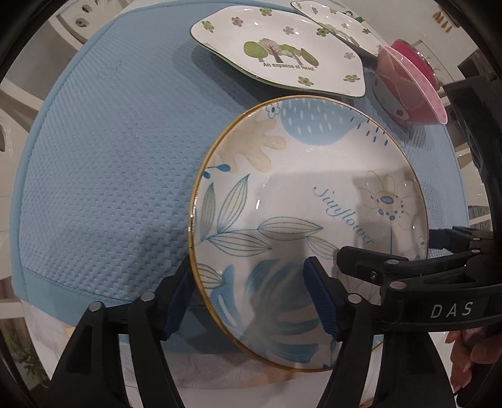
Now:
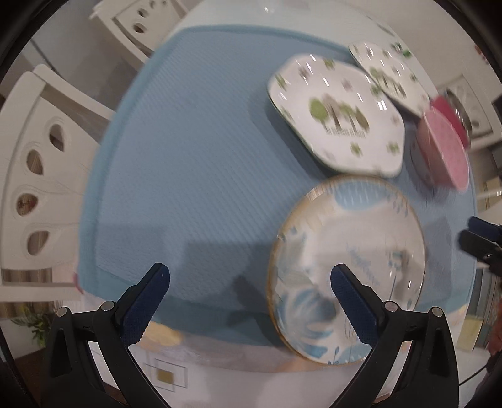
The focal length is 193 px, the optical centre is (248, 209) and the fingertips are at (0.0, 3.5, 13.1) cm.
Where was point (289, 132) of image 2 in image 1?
[218, 69]
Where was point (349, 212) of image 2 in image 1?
[309, 145]
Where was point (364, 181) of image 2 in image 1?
[319, 100]
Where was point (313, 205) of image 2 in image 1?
[252, 134]
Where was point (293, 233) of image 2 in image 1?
[225, 173]
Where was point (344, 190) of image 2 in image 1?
[294, 113]
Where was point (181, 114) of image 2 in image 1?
[102, 80]
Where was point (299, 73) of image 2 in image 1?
[232, 22]
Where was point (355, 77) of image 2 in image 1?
[298, 23]
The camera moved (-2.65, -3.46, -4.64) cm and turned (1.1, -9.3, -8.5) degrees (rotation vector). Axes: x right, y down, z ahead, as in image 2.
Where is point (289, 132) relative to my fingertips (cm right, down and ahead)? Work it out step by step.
In image 1: (218, 69)
Lens distortion: too large to triangulate
Depth: about 17.2 cm
Right of the camera: about 4.0 cm
Down from the camera: about -7.4 cm
From the fingertips = (right, down, depth) - fingertips = (4.0, -7.4, 17.2) - (0.0, 3.5, 13.1) = (4.0, -10.9, 4.1) cm
Would closing now pinch that exact spot? no
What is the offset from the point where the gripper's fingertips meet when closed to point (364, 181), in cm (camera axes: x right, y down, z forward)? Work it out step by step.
In image 1: (319, 100)
Lens distortion: too large to triangulate
Depth: about 15.2 cm
Right of the camera: about 10.5 cm
Down from the camera: about -2.6 cm
From the fingertips = (right, down, depth) - fingertips = (10.5, -2.6, 15.2) - (0.0, 3.5, 13.1) = (10.5, -6.1, 2.1) cm
Would closing now pinch that exact spot? no
